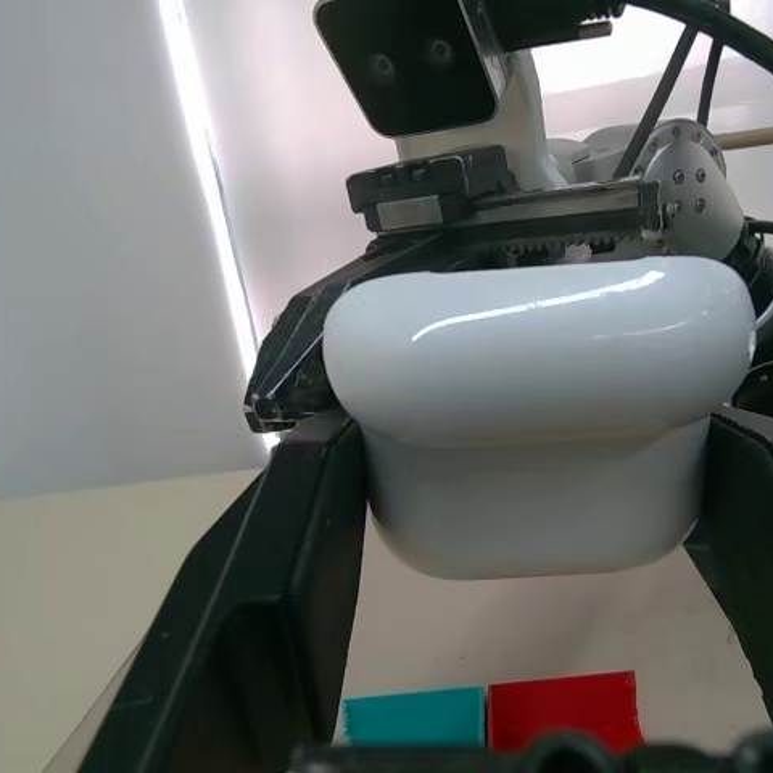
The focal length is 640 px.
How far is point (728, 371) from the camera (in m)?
0.08
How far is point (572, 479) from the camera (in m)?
0.09
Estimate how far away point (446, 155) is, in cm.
15.4
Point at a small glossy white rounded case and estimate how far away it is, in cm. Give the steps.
Pixel: (530, 406)
Endpoints: (365, 432), (713, 408)
Size in pixels = sqrt((713 - 365)**2 + (432 - 408)**2) = 349 px
Physical size ~ 4.5 cm
Depth = focal length * physical size / size in pixels = 640 * 4.5 / 349 = 8.3 cm
